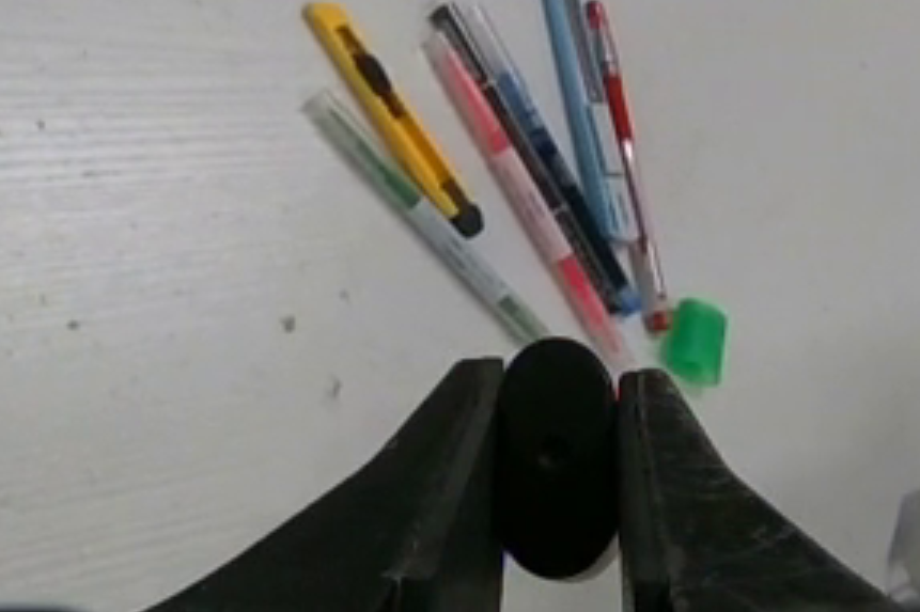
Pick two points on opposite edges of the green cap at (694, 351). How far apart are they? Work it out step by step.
Actual size ≈ 3.3 cm
Endpoints: (686, 379), (710, 306)
Size in pixels = √((710 - 686)² + (379 - 306)²) = 77 px
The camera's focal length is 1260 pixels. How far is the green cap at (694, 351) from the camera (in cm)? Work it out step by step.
Depth = focal length × actual size / size in pixels = 1260 × 3.3 / 77 = 54.0 cm
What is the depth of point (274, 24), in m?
0.447
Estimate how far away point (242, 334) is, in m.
0.404
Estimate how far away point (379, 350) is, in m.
0.437
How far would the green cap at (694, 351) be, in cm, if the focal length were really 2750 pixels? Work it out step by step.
Depth = focal length × actual size / size in pixels = 2750 × 3.3 / 77 = 117.9 cm
